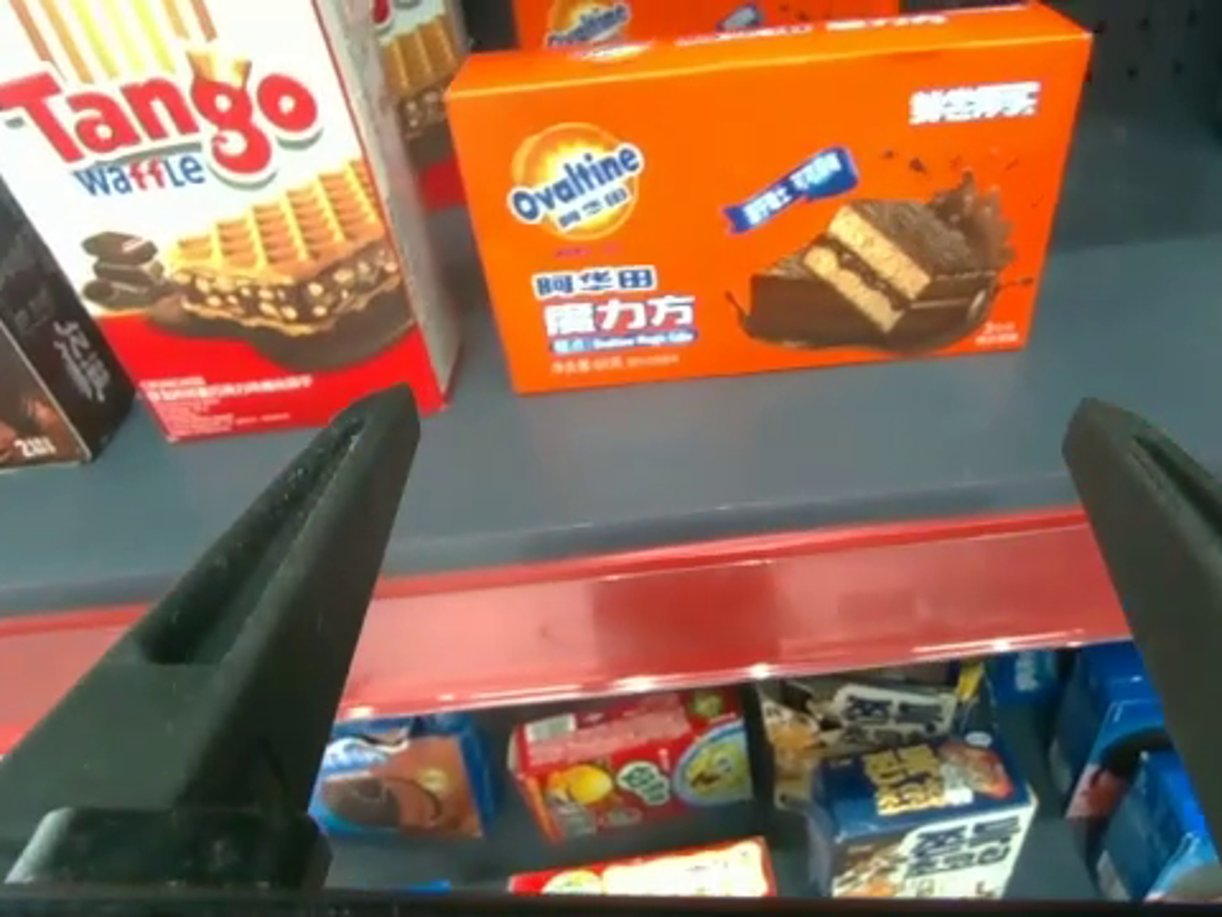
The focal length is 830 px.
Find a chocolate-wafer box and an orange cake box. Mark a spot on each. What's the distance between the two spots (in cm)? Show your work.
Chocolate-wafer box: at (184, 118), depth ≈ 20.8 cm
Orange cake box: at (762, 194), depth ≈ 23.9 cm
Gap in the image plane ≈ 15.0 cm
Depth gap = 23.9 − 20.8 = 3.1 cm
Total distance = √(gap in the image plane² + depth gap²) = √(15.0² + 3.1²) = 15.3 cm
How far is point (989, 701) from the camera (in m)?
0.603
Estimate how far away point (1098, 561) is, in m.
0.225
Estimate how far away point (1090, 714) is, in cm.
51.4
